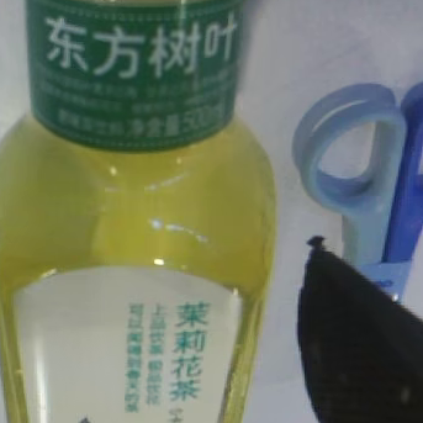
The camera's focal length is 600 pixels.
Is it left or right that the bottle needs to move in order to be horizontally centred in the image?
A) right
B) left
A
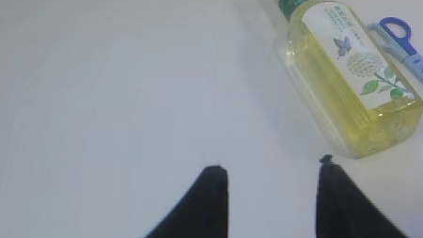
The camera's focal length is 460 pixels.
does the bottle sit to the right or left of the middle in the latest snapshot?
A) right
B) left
A
